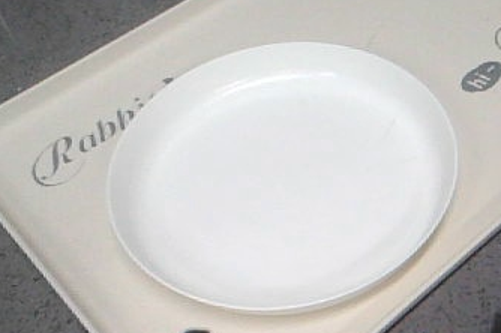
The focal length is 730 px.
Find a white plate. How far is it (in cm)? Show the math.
Pixel: (285, 176)
Edges: (108, 177), (455, 177)
Span in the image = 455 - 108 = 347 px
Actual span ≈ 18.2 cm
Depth = focal length * actual span / span in the image = 730 * 18.2 / 347 = 38.3 cm
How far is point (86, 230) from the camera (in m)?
0.391
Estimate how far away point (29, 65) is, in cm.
47.8
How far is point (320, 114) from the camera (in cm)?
42.7
